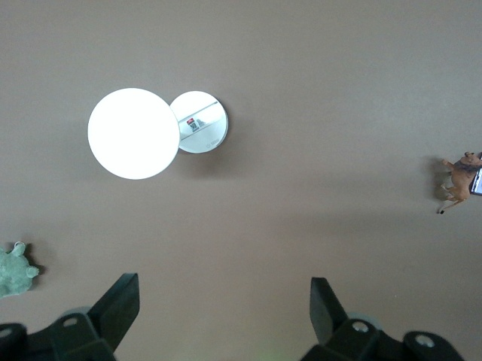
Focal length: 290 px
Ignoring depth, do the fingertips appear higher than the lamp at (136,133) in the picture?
no
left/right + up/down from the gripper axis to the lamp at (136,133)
left by 5.0 inches, up by 4.3 inches
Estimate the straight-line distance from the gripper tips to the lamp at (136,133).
10.9 inches
